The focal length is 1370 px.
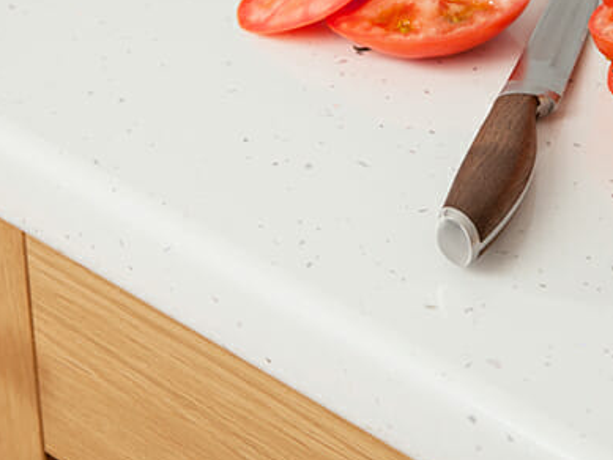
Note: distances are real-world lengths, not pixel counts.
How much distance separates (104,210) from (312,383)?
4.2 inches

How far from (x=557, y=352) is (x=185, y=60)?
224 millimetres

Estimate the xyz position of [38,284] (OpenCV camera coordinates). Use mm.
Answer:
(-115, 23, 598)

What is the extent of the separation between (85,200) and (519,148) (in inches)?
6.6

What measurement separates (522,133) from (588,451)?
0.45 feet

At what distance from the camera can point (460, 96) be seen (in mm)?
569

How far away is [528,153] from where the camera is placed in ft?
1.67

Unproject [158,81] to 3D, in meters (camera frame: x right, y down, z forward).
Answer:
(-0.06, -0.06, 0.58)

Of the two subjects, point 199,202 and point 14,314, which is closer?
point 199,202

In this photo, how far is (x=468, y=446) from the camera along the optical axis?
0.45 meters

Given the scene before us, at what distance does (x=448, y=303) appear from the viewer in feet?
1.55

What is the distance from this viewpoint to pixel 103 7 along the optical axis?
627 mm

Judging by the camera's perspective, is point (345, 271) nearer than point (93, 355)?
Yes

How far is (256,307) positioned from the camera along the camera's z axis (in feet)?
1.61

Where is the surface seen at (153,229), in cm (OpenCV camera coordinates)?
(-6, 0, 51)

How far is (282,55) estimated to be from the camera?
59cm

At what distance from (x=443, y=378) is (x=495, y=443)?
1.1 inches

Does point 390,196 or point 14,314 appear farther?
point 14,314

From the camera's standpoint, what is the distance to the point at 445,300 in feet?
1.56

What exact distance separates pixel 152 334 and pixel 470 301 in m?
0.14

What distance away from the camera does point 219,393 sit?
54cm
